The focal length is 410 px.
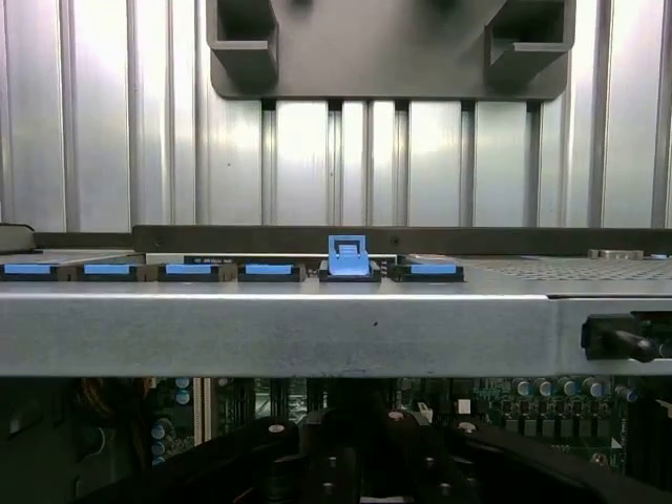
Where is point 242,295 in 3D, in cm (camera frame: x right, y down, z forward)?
(-1.8, 0.8, 8.2)

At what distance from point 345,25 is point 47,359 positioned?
0.757ft

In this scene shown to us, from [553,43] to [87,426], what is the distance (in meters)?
0.29

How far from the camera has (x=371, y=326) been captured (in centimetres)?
8.2

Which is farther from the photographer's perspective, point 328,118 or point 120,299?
point 328,118

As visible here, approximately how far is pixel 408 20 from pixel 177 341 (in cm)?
23.3

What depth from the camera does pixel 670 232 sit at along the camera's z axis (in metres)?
0.23

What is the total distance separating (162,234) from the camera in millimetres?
237

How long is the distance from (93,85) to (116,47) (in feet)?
0.09

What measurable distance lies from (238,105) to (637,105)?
0.24 metres

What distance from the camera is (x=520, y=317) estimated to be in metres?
0.08

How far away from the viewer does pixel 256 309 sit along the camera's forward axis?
8.2 centimetres

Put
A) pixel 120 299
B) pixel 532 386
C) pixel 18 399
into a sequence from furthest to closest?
pixel 532 386 → pixel 18 399 → pixel 120 299

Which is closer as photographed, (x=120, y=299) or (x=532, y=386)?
(x=120, y=299)

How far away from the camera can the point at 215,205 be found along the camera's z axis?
0.25m

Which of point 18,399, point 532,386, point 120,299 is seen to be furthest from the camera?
point 532,386

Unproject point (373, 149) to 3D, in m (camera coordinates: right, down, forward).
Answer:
(0.023, -0.065, 0.249)

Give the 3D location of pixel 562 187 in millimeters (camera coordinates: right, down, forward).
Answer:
(138, -42, 250)

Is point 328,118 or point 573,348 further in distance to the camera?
point 328,118

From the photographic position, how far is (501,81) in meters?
0.24

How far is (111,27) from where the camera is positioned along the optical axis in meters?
0.24

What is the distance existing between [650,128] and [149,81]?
0.30 metres

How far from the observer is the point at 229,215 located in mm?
250
